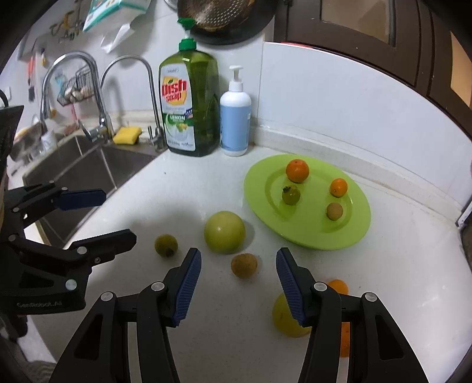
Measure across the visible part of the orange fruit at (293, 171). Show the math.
Actual size: about 4.1 cm
Opposite edges: (285, 171), (309, 171)
Size in the image = 309 - 285 = 24 px
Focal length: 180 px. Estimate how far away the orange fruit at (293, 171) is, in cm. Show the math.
Depth = focal length * actual size / size in the image = 180 * 4.1 / 24 = 30.7 cm
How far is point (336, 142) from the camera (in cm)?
34.9
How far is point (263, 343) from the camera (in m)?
0.139
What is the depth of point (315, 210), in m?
0.267
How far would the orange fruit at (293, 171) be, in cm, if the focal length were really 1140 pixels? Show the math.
Depth = focal length * actual size / size in the image = 1140 * 4.1 / 24 = 194.8 cm
